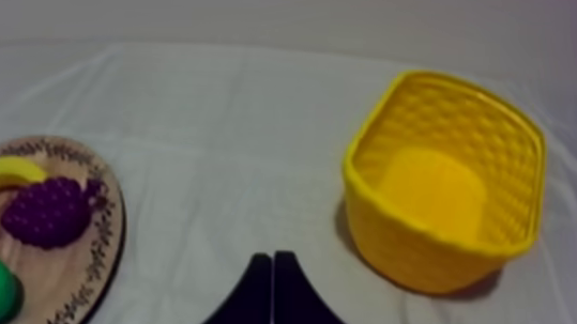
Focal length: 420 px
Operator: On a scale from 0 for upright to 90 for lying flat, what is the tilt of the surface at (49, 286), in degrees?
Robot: 81°.
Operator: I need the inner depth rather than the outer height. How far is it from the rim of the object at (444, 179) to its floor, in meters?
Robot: 0.102 m.
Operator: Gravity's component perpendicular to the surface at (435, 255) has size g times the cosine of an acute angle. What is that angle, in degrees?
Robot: 87°.
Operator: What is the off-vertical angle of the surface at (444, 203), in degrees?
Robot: 89°.
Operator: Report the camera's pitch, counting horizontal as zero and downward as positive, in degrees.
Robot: 48°.
